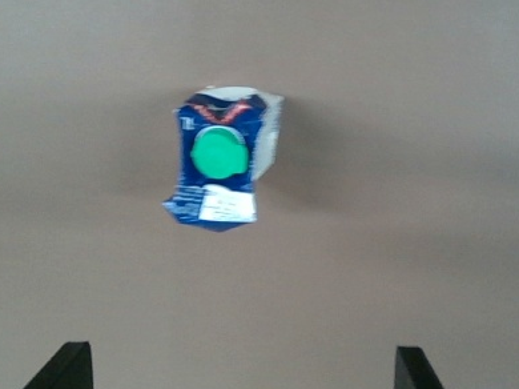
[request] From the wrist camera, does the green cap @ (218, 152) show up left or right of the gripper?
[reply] left
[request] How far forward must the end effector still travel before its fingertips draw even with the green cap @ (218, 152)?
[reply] 180 mm
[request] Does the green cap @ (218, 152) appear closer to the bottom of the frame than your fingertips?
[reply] no
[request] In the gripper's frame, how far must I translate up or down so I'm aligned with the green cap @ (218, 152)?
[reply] up by 52 mm
